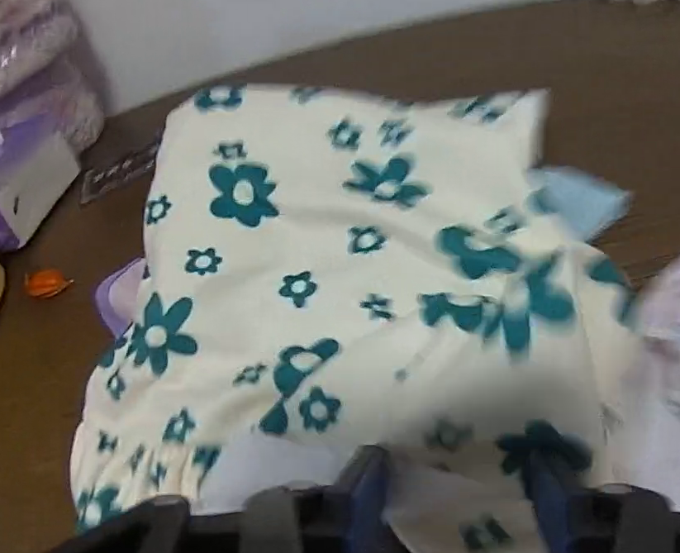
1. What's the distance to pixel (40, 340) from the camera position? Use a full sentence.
Pixel (40, 340) appears at a camera distance of 344 mm.
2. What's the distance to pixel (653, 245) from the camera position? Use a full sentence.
Pixel (653, 245) appears at a camera distance of 258 mm.
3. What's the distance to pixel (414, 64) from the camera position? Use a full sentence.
Pixel (414, 64) appears at a camera distance of 453 mm.
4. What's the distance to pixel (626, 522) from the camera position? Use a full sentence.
Pixel (626, 522) appears at a camera distance of 80 mm.
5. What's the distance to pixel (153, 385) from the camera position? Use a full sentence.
Pixel (153, 385) appears at a camera distance of 227 mm.
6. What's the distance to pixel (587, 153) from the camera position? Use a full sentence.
Pixel (587, 153) appears at a camera distance of 318 mm.
